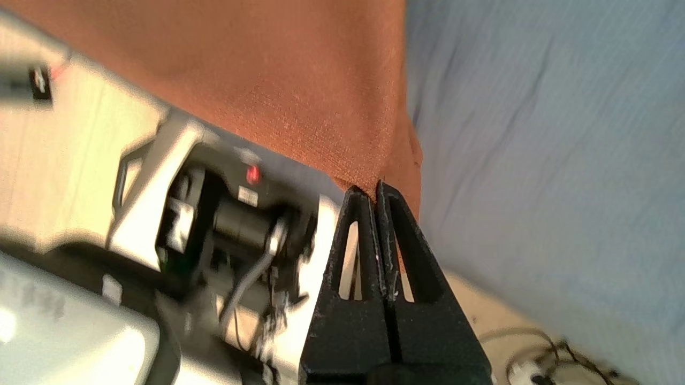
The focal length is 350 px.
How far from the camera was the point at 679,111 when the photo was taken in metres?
0.221

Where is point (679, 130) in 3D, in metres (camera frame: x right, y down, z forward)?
(0.227, -0.043, 0.227)

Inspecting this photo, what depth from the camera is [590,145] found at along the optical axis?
0.229 metres

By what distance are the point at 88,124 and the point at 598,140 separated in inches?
52.63

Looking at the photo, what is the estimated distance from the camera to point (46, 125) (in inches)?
44.16

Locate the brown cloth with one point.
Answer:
[375, 176]

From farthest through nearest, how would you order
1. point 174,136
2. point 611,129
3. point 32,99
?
point 32,99 > point 174,136 > point 611,129

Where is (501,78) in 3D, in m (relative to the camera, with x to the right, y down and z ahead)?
(0.107, -0.079, 0.230)

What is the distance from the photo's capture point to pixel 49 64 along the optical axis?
1.070 meters

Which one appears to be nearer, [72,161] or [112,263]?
[112,263]

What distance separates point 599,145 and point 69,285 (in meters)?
0.465

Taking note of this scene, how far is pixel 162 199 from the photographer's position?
2.529 ft

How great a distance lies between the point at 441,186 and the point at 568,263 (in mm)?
112

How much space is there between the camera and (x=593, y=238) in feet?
0.814

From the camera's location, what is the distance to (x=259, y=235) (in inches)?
31.48

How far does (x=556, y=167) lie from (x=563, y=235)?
0.052m

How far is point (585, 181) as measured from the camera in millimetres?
236

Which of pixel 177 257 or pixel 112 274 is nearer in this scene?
pixel 112 274
